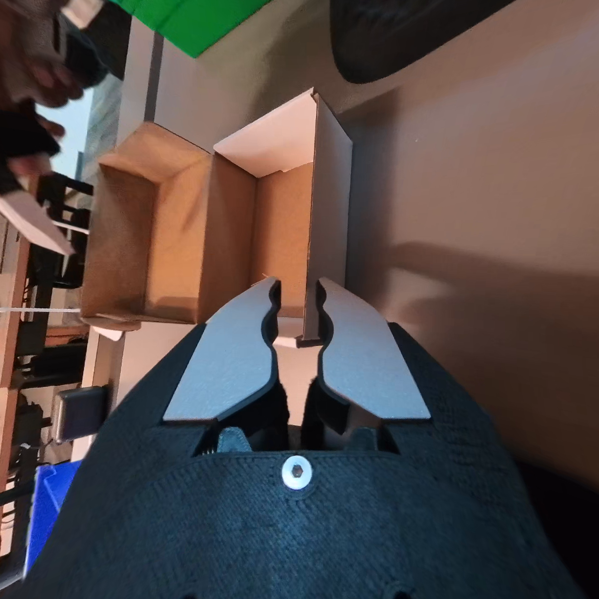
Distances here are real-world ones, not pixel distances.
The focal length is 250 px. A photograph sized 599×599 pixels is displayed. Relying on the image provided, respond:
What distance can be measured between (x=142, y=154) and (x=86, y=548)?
272 mm

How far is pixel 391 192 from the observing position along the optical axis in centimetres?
17.3

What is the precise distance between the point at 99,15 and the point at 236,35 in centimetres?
170.4

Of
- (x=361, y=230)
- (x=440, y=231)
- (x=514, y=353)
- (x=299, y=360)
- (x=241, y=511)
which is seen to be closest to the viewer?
(x=241, y=511)

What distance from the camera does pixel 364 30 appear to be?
175 mm

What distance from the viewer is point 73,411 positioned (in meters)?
0.406

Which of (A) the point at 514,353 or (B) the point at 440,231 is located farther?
(B) the point at 440,231

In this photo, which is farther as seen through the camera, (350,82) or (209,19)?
(209,19)

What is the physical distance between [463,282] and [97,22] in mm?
2098

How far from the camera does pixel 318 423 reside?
177mm

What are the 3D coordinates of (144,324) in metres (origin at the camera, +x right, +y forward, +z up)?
(-0.238, 0.385, -0.038)

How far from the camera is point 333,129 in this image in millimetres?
167

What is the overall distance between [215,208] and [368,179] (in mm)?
127

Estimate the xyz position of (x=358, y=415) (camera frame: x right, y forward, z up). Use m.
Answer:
(0.015, 0.065, -0.030)

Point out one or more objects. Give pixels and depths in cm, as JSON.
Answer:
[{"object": "table", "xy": [470, 194], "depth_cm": 14.5}]

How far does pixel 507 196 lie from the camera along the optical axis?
135mm

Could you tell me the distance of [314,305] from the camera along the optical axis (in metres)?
0.148

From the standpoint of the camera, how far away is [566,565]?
3.86 inches
